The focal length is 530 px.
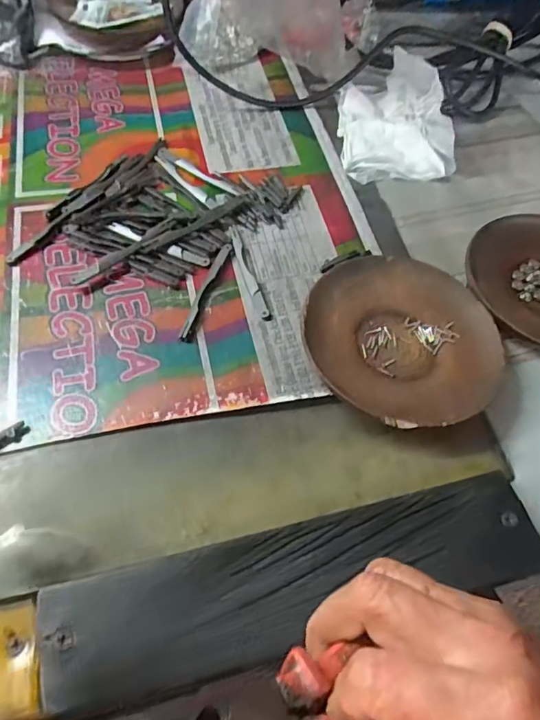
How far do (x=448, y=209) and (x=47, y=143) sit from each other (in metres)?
0.30

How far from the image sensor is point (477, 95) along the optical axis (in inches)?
17.93

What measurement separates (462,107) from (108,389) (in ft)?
1.24

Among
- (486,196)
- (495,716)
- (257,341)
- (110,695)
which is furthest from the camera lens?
(486,196)

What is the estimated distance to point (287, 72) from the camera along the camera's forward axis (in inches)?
18.66

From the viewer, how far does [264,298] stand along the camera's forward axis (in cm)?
33.1

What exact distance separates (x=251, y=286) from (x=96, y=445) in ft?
0.44

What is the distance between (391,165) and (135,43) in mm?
251

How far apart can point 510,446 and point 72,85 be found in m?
0.43

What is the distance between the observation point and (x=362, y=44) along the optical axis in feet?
1.61

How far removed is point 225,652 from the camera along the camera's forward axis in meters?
0.22

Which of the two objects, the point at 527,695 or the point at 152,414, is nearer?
the point at 527,695

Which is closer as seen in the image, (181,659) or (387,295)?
(181,659)

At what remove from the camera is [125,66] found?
46.5 centimetres

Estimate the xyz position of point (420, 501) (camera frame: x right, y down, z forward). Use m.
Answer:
(0.074, 0.069, 0.260)

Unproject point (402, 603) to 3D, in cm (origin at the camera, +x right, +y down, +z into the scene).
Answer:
(4.6, 8.4, 18.3)

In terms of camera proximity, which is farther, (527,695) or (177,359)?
(177,359)

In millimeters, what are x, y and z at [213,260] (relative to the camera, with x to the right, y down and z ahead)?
(-37, -64, 345)

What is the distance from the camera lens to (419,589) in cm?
19.8

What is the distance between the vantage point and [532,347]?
0.32 meters

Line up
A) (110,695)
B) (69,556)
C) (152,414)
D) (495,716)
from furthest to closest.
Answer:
(152,414), (69,556), (110,695), (495,716)

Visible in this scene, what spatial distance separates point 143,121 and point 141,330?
0.21m

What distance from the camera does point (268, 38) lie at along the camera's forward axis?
0.47m
